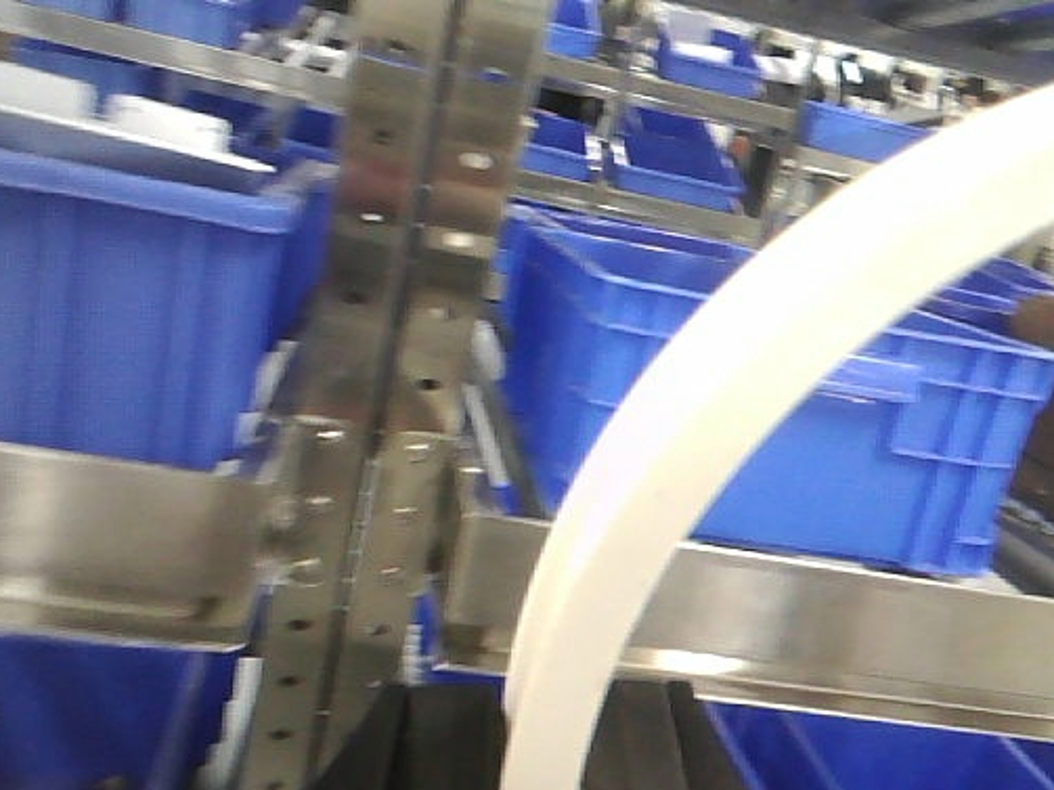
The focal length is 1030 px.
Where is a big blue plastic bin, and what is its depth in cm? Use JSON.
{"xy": [68, 304], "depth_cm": 54.1}
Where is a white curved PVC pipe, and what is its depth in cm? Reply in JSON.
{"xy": [975, 187], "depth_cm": 8.2}
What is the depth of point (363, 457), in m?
0.631
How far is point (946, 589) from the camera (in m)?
0.674
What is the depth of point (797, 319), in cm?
8.4
